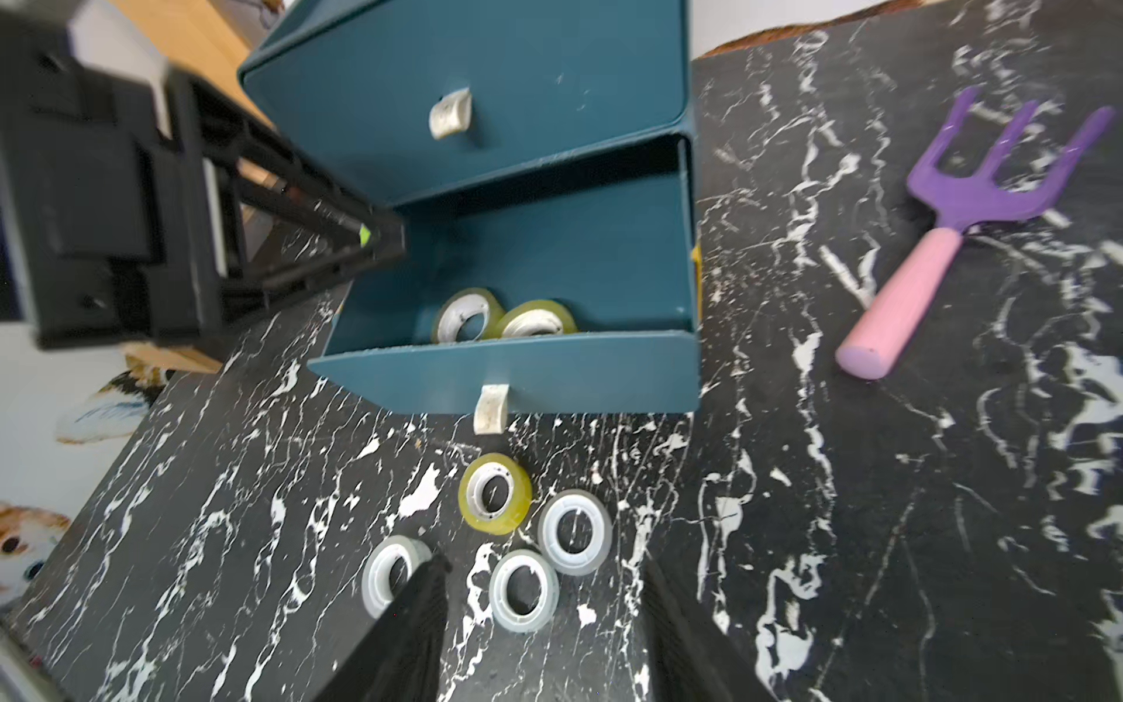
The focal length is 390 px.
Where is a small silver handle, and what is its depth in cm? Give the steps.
Position in the image: (490, 410)
Endpoints: (490, 434), (491, 384)
Apparent size = √((491 - 490)² + (434 - 384)²) = 50 px
Physical size ≈ 2.3 cm
Distance = focal length × physical size / apparent size = 390 × 2.3 / 50 = 17.9 cm
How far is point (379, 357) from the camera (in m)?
0.202
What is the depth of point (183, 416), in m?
0.473
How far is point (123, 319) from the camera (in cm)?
10.9
